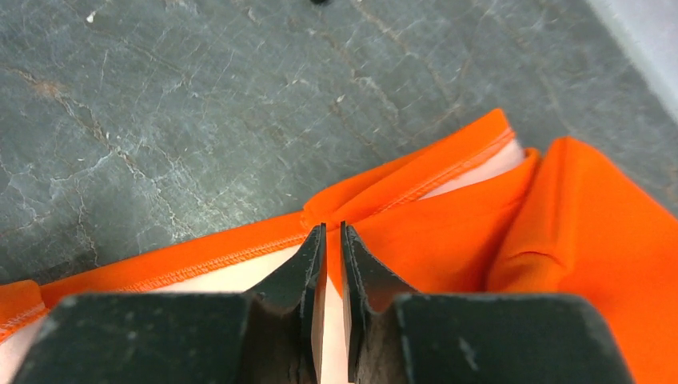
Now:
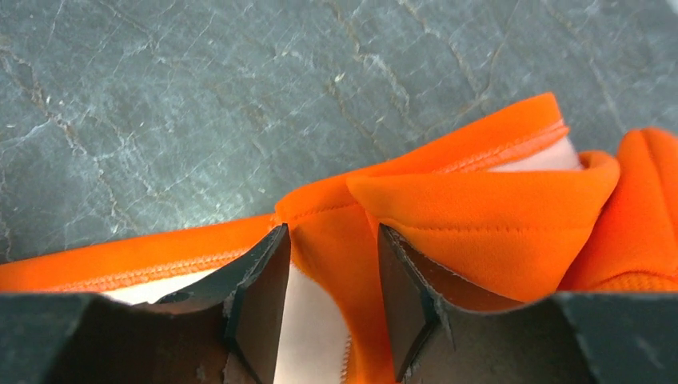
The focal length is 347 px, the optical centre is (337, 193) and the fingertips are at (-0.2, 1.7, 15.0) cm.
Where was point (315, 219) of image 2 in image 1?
[335, 214]
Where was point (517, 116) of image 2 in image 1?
[475, 132]
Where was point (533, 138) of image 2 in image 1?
[486, 149]
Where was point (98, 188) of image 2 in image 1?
[158, 203]
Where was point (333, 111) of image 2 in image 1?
[337, 126]
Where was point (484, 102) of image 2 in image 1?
[456, 109]
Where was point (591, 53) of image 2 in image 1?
[538, 62]
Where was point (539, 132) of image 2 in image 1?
[490, 143]
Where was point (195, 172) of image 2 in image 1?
[234, 184]
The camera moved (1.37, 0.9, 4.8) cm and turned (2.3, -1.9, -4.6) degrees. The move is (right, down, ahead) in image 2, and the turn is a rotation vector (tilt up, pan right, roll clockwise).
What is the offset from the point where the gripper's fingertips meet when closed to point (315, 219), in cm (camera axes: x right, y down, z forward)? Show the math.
Same point in image 1: (335, 214)
Lens distortion: small
With the camera's turn undone = (335, 214) rotated by (-2.3, 1.9, 4.6) degrees = (344, 228)
Shift in x = 344 − 315 = 29 px
Pixels from centre = 344 − 337 = 7 px
Depth = (focal length × move right − pixels from centre × move ahead) ÷ shift = (347 × 1.37 − 7 × 4.8) ÷ 29 = (475.39 − 33.6) ÷ 29 = 441.79 ÷ 29 = 15.2 cm
Right of the camera = (x − centre x) × depth ÷ focal length = (315 − 337) × 15.2 ÷ 347 = -1.0 cm
Down from the camera = (y − centre y) × depth ÷ focal length = (219 − 193) × 15.2 ÷ 347 = 1.1 cm
From the fingertips = (right, down, depth) − fingertips = (-1.0, 1.1, 15.2) − (-0.2, 1.7, 15.0) = (-0.8, -0.6, 0.2) cm
Between the fingers? maybe
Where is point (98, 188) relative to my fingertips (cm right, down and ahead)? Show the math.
Same point in image 1: (158, 203)
Lens distortion: small
With the camera's turn undone = (158, 203) rotated by (-2.3, 1.9, 4.6) degrees = (171, 203)
Shift in x = 171 − 98 = 73 px
Pixels from centre = 171 − 337 = -166 px
Depth = (focal length × move right − pixels from centre × move ahead) ÷ shift = (347 × 1.37 − (-166) × 4.8) ÷ 73 = (475.39 − (-796.8)) ÷ 73 = 1272.19 ÷ 73 = 17.4 cm
Right of the camera = (x − centre x) × depth ÷ focal length = (98 − 337) × 17.4 ÷ 347 = -12.0 cm
Down from the camera = (y − centre y) × depth ÷ focal length = (188 − 193) × 17.4 ÷ 347 = -0.3 cm
From the fingertips = (right, down, depth) − fingertips = (-12.0, -0.3, 17.4) − (-0.2, 1.7, 15.0) = (-11.8, -2.0, 2.4) cm
Between the fingers? no
